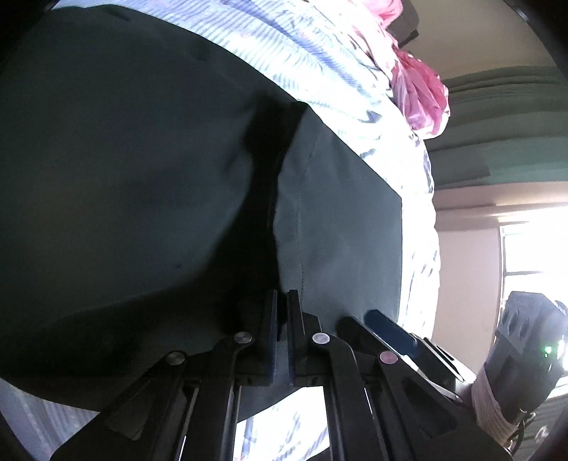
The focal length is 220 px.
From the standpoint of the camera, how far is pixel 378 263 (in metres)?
0.268

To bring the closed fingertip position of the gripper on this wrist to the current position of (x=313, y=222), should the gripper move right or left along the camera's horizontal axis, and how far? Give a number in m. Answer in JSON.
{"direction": "right", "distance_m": 0.028}

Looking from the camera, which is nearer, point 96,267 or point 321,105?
point 96,267

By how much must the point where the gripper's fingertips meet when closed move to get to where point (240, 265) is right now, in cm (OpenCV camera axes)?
(-2.6, -1.8, 1.0)

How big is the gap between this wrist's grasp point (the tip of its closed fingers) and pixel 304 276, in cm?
5.1

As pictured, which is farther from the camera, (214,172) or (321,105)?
(321,105)

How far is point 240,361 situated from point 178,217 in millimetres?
84

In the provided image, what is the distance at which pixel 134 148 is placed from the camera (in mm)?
95

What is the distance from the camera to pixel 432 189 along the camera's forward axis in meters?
0.619

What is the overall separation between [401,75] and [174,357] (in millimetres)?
722

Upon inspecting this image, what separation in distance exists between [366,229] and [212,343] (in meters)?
0.208

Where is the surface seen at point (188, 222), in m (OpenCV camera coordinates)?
(-0.054, -0.010, 0.118)

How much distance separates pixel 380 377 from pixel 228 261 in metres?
0.108

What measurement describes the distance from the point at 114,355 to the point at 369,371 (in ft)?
0.419

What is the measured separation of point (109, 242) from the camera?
85mm

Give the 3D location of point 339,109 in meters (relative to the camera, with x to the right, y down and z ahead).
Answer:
(0.081, -0.182, 0.257)

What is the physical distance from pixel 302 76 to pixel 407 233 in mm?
363

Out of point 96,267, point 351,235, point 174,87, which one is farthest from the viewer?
point 351,235

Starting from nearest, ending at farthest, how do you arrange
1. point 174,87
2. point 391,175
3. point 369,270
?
1. point 174,87
2. point 369,270
3. point 391,175

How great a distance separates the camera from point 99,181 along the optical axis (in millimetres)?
82

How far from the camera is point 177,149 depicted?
0.114m

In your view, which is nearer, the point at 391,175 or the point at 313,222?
the point at 313,222

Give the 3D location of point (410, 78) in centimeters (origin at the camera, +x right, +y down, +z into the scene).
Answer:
(37.0, -46.4, 41.2)

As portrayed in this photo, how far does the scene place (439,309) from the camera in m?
1.189

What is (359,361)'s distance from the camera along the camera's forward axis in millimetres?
71

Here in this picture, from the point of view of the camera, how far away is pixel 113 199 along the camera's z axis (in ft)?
0.287

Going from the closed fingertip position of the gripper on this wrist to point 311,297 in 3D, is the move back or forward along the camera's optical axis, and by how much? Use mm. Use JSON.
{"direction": "forward", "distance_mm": 50}
